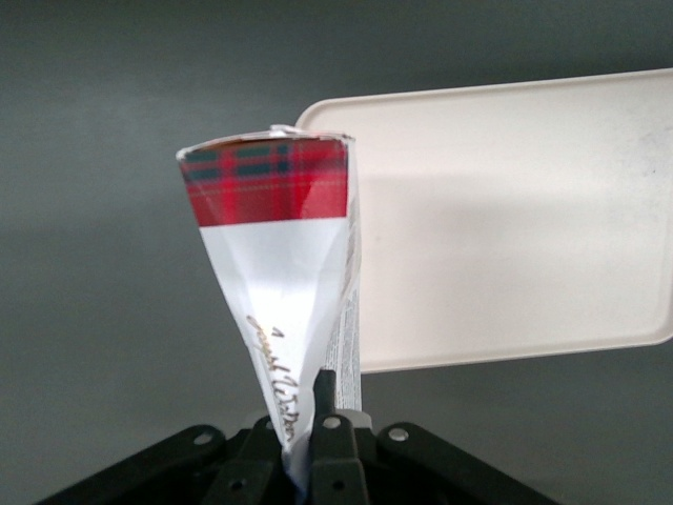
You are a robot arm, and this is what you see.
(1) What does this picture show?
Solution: A black gripper holds a squeezed white package with a red plaid band, with a pale tray lying on a dark grey surface behind it.
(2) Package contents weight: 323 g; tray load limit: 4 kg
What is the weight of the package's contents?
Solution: The package's contents weigh 323 g.
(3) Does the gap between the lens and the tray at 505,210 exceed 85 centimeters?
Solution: no
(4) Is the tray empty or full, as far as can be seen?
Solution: The visible part of the tray is empty.
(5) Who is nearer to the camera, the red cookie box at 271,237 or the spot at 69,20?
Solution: the red cookie box at 271,237
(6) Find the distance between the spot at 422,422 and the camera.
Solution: approximately 44.5 centimeters
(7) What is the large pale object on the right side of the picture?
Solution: A shallow rectangular tray
